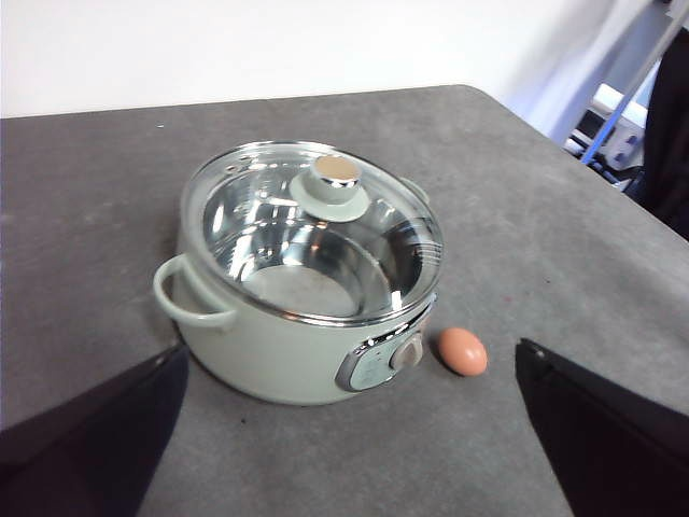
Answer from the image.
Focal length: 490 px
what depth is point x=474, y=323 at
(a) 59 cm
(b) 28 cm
a

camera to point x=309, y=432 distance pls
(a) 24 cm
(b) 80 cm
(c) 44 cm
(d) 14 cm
c

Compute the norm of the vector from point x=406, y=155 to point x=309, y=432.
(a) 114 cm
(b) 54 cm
b

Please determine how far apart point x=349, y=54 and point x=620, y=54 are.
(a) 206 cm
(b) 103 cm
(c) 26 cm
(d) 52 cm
b

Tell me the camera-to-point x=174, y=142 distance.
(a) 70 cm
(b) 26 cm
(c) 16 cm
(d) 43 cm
a

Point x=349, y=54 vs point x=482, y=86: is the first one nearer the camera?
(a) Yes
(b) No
a

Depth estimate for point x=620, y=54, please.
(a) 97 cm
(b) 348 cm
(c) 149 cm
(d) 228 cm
c

